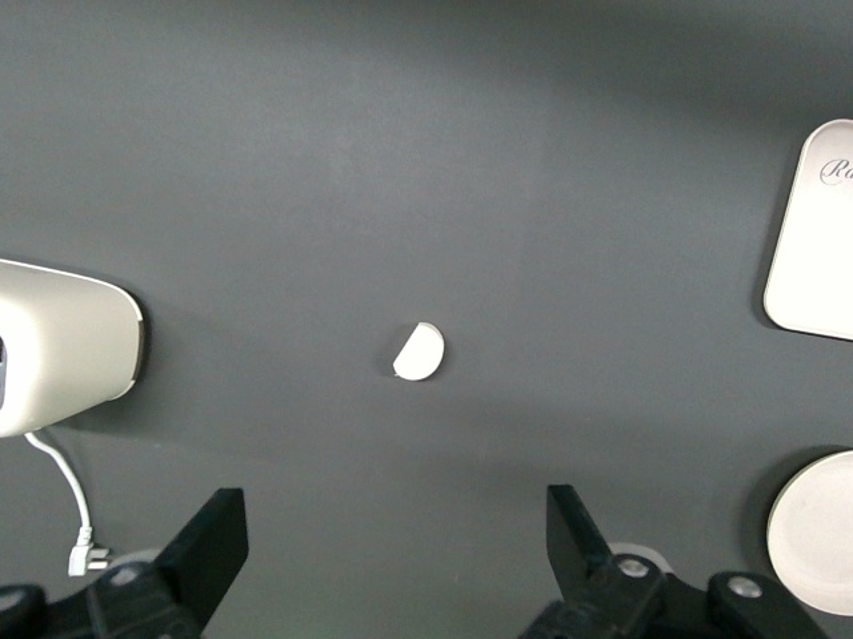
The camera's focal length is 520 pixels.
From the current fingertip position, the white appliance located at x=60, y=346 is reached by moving 31.7 centimetres to the left, 1.8 centimetres up and 29.0 centimetres forward.
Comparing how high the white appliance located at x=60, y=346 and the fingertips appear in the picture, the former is higher.
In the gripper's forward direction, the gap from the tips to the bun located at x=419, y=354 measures 39.0 centimetres.
